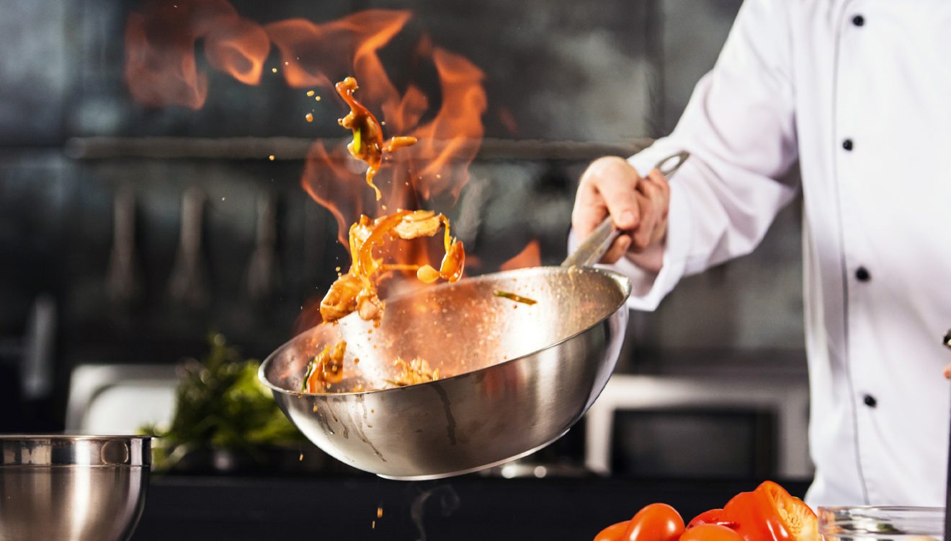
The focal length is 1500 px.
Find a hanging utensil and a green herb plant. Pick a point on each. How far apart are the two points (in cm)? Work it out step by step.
Hanging utensil: at (190, 255), depth ≈ 278.3 cm
Green herb plant: at (220, 410), depth ≈ 185.6 cm
Gap across the image ≈ 29.3 cm
Depth gap = 278.3 − 185.6 = 92.7 cm
Total distance = √(gap across the image² + depth gap²) = √(29.3² + 92.7²) = 97.2 cm
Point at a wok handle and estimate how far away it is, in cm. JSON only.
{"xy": [608, 226], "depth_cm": 127.3}
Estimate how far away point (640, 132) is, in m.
2.774
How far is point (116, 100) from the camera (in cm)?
280.8
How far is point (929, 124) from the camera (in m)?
1.433
